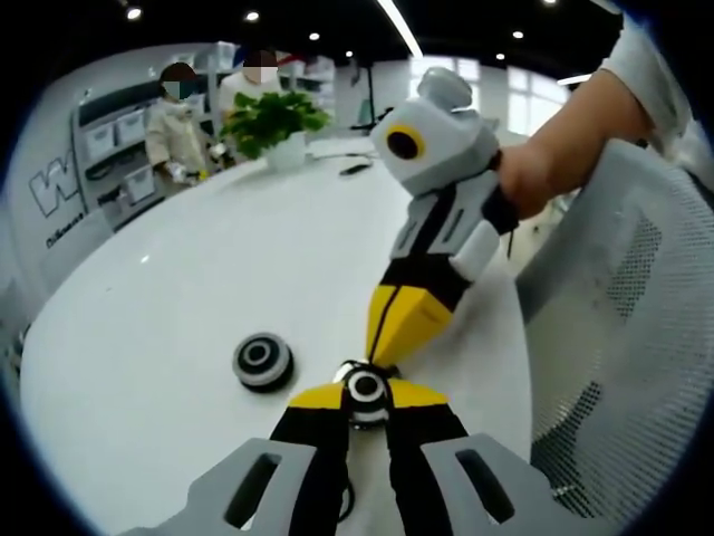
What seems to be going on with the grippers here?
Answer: Handling a small round part
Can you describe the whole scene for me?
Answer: Yellow-tipped grippers meet around a small round part on a white table, with a similar black and silver part lying nearby. An arm reaches in from the right beside a grey mesh chair. In the background, two people stand near a leafy green plant and shelves with bins.
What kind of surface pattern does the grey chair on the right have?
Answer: A mesh of small holes
closest to cam between pixel <249, 332> and the small metal wheel seen at <364, 385>?
Answer: small metal wheel seen at <364, 385>
How far is it from the small metal wheel seen at <364, 385> over to pixel <249, 332> in inches? Number only.
Answer: 4.5
